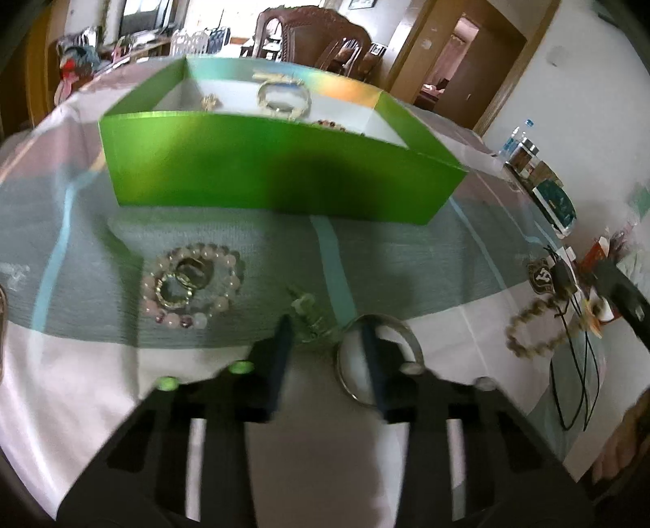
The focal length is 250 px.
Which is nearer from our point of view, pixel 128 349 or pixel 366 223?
pixel 128 349

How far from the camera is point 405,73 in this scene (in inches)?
65.67

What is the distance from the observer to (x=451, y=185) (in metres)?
0.190

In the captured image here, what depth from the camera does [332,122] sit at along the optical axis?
0.306m

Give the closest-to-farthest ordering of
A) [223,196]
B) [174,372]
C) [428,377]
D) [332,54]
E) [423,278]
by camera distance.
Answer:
[428,377]
[174,372]
[223,196]
[423,278]
[332,54]

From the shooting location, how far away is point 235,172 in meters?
0.142

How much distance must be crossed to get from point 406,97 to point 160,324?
2.447 metres

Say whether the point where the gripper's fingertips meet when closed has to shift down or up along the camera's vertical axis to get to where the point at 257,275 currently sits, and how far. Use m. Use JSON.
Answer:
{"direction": "up", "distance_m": 0.024}

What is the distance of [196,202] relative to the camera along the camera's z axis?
6.02 inches

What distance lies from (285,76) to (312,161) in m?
0.191

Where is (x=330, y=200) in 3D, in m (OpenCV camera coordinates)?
(0.004, -0.042, 0.181)

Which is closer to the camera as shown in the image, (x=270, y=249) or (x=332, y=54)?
(x=270, y=249)

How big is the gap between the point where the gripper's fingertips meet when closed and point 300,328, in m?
0.015

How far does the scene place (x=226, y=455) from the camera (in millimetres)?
43

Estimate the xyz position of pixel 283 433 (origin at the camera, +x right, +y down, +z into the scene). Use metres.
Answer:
(-0.020, 0.085, 0.098)

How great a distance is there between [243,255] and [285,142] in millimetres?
73

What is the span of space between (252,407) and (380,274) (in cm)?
13.5

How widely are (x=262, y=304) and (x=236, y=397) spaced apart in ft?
0.239

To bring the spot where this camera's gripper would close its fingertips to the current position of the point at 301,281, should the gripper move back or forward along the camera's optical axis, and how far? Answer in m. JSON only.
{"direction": "forward", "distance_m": 0.023}

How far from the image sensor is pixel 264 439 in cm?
9.3

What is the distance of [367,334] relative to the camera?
106 millimetres

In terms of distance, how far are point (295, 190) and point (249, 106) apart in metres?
0.189

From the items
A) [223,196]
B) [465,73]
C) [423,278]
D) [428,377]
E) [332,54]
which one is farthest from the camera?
[465,73]

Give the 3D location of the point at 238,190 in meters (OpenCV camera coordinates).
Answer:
(-0.058, -0.045, 0.155)

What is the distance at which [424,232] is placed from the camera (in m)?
0.232

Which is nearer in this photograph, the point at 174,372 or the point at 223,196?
the point at 174,372

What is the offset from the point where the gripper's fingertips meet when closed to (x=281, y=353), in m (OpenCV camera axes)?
(-0.017, 0.002, -0.041)
